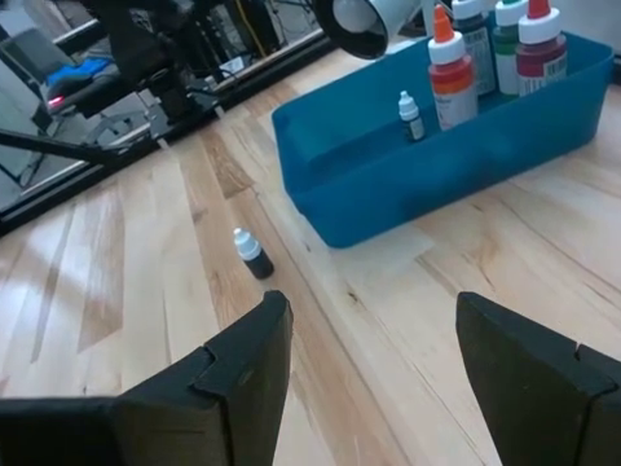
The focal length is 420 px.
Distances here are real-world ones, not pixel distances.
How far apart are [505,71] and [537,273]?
200mm

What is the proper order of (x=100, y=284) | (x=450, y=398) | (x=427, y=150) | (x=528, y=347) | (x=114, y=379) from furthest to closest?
(x=100, y=284) → (x=114, y=379) → (x=427, y=150) → (x=450, y=398) → (x=528, y=347)

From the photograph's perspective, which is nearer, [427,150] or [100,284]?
[427,150]

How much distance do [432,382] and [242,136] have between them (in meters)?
0.476

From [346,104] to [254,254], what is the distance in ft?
0.653

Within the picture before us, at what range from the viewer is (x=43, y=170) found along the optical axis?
3.786 metres

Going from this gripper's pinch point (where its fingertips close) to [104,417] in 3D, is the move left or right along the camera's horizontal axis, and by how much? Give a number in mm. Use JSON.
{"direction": "left", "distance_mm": 34}

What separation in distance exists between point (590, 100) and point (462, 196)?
0.110 m

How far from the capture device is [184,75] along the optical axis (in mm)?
724

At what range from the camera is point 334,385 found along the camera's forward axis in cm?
25.9

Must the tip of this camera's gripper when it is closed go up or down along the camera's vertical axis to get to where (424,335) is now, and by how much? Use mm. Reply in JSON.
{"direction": "down", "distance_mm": 45}

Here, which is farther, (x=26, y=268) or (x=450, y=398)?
(x=26, y=268)

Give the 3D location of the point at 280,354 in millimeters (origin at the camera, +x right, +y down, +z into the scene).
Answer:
(-6, 26, 90)

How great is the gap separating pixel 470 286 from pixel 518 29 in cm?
19.4

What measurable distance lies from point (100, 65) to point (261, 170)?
95.3 cm

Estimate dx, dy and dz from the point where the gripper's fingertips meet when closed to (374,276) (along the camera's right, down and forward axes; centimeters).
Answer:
(3.1, 1.3, 20.3)

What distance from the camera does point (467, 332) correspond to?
0.314 feet

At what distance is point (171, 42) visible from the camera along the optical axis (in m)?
0.655

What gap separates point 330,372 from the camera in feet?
0.876

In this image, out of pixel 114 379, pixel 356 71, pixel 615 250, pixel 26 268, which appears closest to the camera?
pixel 615 250

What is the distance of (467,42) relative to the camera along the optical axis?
0.393m

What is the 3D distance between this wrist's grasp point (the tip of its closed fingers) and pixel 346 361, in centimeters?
17.2

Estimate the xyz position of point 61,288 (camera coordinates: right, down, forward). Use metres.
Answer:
(-0.286, 0.063, 0.497)

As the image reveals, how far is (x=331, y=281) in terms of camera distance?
0.326 m

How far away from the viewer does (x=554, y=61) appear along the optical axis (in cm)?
29.6

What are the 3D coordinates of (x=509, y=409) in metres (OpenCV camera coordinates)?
(0.038, 0.034, 0.078)
